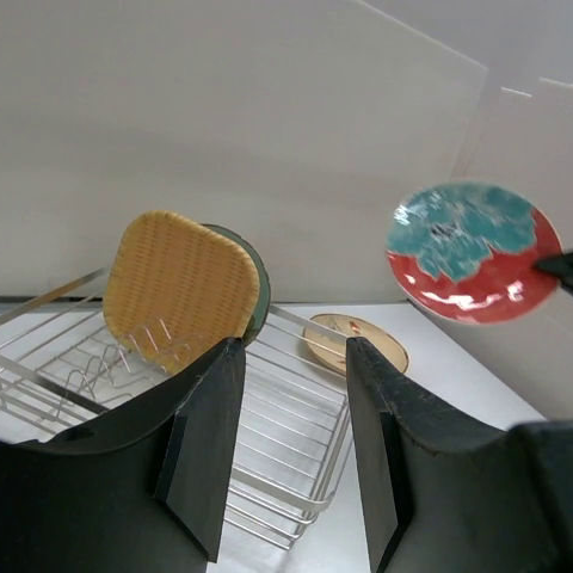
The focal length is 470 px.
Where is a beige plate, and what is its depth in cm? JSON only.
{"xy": [351, 327], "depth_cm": 90.7}
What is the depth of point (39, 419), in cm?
51.8
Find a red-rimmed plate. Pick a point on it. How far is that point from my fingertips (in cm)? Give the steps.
Where the fingertips would meet: pixel (293, 344), depth ≈ 14.9 cm
Red-rimmed plate: pixel (466, 239), depth ≈ 58.4 cm
Ahead = object depth − fingertip depth = 58.4 − 14.9 = 43.5 cm
Right of the fingertips ≈ 19.9 cm
Down from the fingertips ≈ -8.4 cm
Straight-line distance = √(ahead² + right² + down²) = √(43.5² + 19.9² + (-8.4)²) = 48.6 cm
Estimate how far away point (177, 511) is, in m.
0.07
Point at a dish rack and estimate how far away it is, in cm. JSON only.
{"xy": [57, 370], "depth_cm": 59.6}
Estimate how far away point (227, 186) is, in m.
0.79
